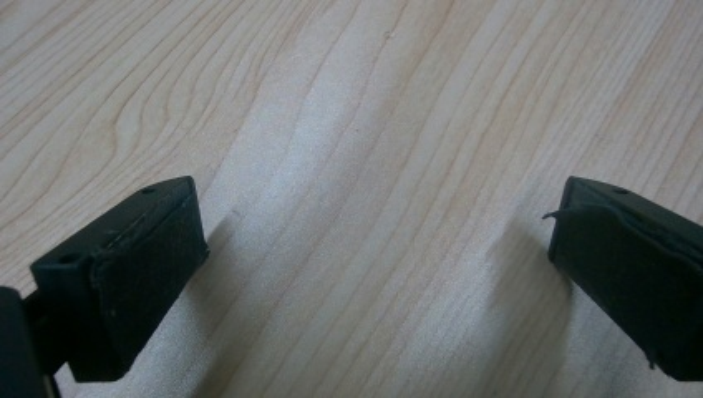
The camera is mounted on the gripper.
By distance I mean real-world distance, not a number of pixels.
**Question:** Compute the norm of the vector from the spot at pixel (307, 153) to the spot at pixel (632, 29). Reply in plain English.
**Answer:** From the spot at pixel (307, 153) to the spot at pixel (632, 29) it is 125 millimetres.

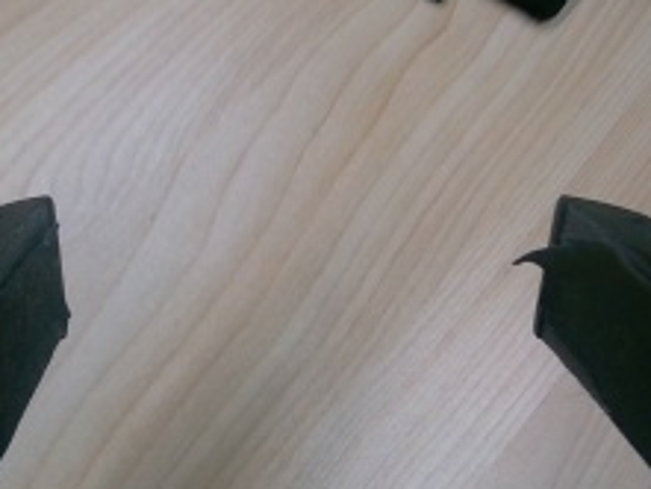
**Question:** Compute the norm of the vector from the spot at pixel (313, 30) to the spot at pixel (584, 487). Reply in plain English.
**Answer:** From the spot at pixel (313, 30) to the spot at pixel (584, 487) it is 170 millimetres.

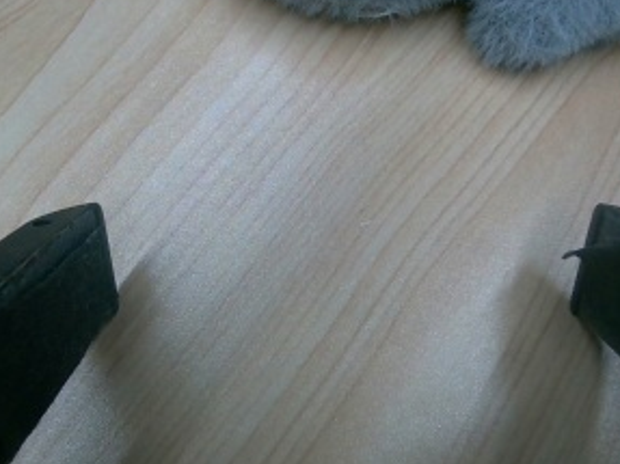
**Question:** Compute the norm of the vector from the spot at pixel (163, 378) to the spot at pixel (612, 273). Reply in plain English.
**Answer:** From the spot at pixel (163, 378) to the spot at pixel (612, 273) it is 82 millimetres.

